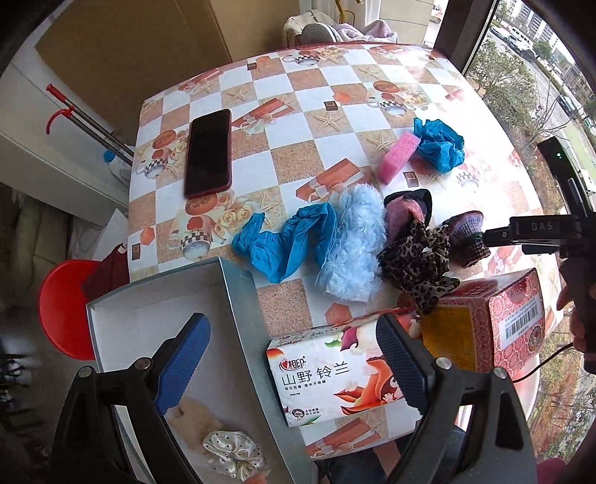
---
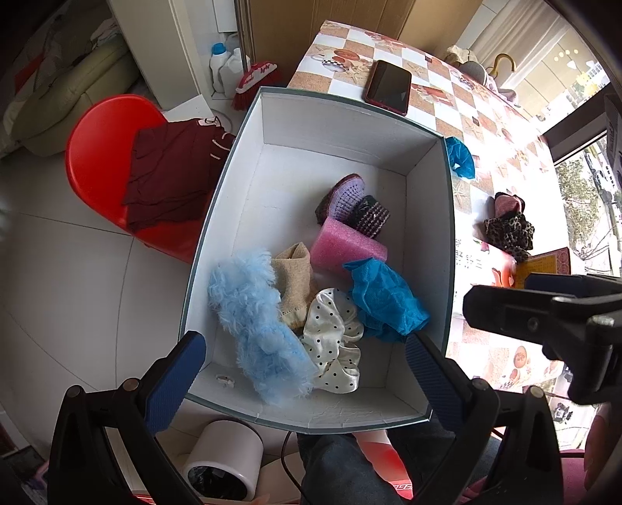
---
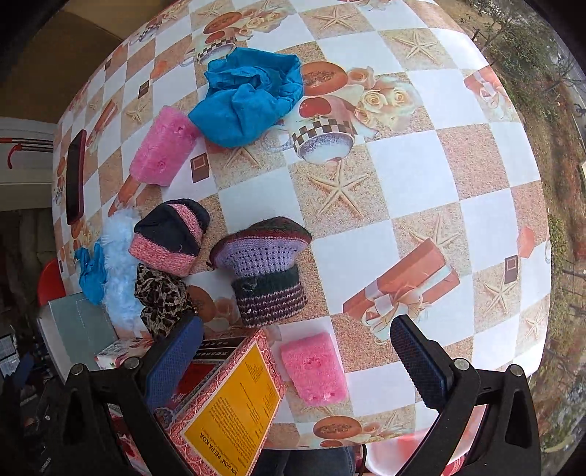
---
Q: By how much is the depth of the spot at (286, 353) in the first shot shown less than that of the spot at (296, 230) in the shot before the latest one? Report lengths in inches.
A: 2.7 in
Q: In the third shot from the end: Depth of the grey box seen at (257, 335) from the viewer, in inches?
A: 8.5 in
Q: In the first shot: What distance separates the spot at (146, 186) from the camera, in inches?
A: 12.7 in
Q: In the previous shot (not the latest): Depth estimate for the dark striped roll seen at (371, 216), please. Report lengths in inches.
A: 8.8 in
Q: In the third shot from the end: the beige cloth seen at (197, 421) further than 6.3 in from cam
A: yes
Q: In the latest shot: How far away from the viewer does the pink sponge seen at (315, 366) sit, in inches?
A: 6.6 in
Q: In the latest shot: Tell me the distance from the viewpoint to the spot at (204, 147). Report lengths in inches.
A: 7.2 in
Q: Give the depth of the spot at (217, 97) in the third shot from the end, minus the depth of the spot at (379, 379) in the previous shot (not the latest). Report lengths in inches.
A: 4.0 in
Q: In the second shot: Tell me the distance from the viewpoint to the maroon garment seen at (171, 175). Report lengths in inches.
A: 20.1 in
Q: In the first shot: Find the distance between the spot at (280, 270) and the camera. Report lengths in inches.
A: 9.8 in
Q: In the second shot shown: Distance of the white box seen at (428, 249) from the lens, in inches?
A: 8.6 in
